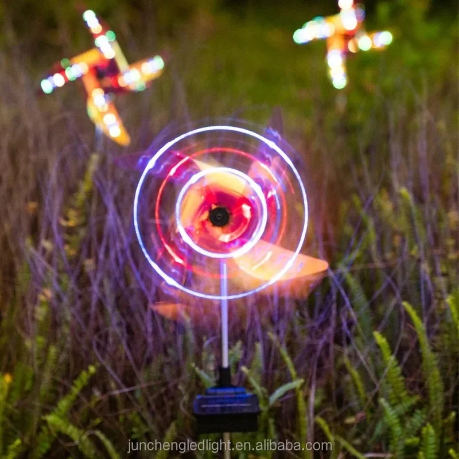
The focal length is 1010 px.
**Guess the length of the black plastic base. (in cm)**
8

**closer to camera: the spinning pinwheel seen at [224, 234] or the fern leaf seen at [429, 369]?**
spinning pinwheel

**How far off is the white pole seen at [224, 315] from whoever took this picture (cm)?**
123

